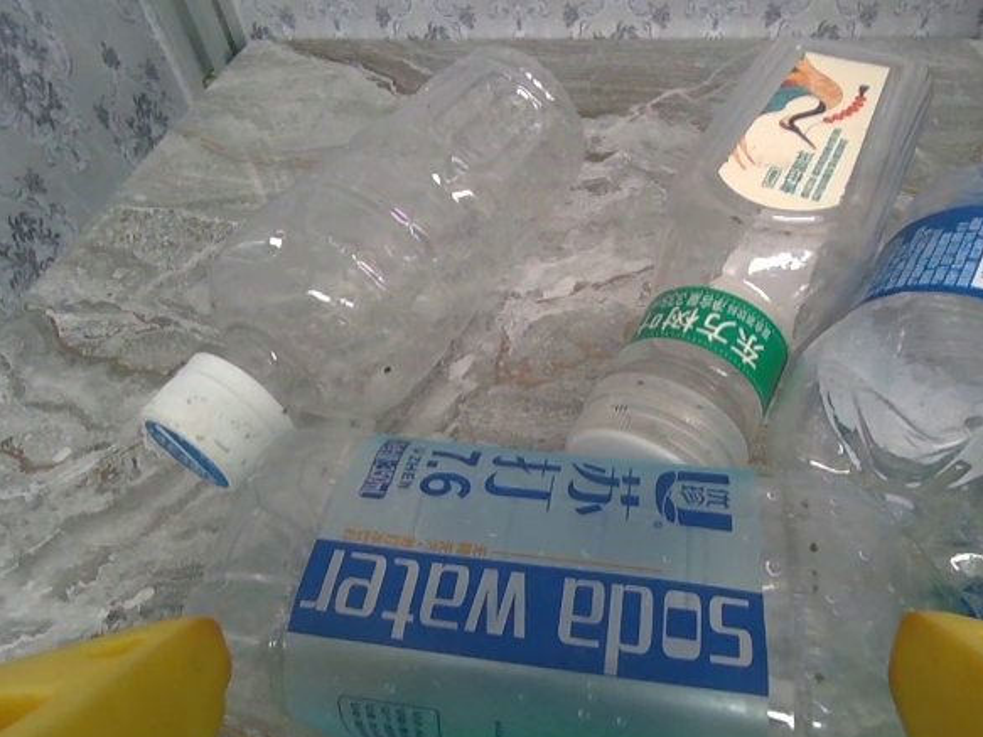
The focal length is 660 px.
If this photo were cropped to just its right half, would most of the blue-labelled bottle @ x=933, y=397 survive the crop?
yes

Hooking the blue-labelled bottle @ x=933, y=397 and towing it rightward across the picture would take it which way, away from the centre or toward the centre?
away from the centre

